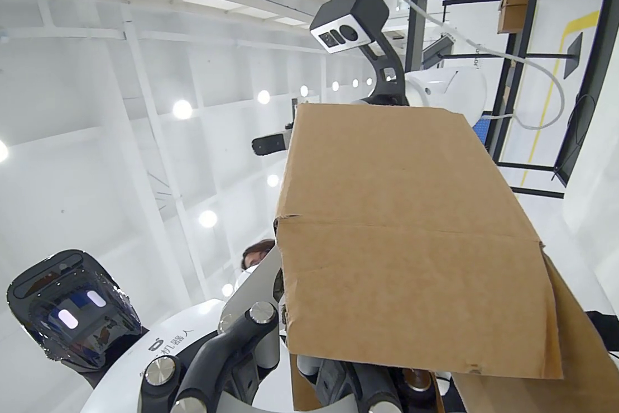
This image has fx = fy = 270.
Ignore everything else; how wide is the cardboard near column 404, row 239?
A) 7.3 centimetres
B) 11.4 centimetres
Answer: A
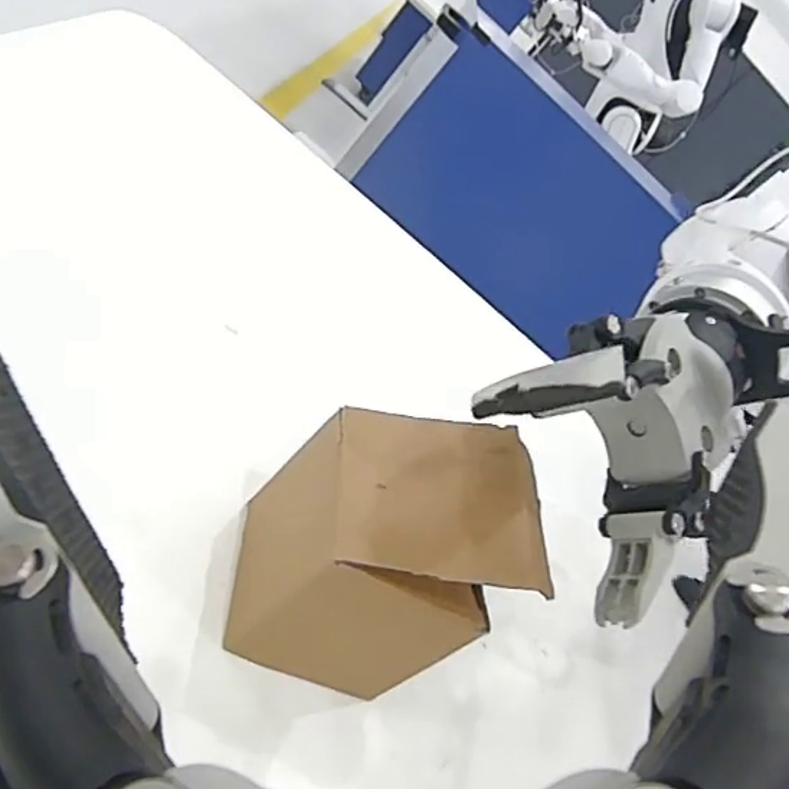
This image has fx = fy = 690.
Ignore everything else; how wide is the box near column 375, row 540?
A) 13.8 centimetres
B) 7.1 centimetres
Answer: A
